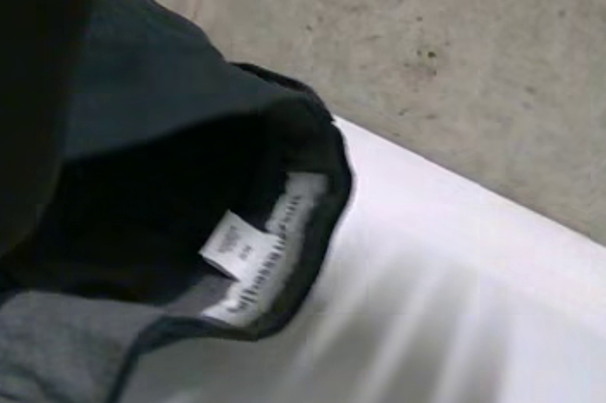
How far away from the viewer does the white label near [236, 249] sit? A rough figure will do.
241 mm.
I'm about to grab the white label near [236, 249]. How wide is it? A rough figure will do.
21 mm.
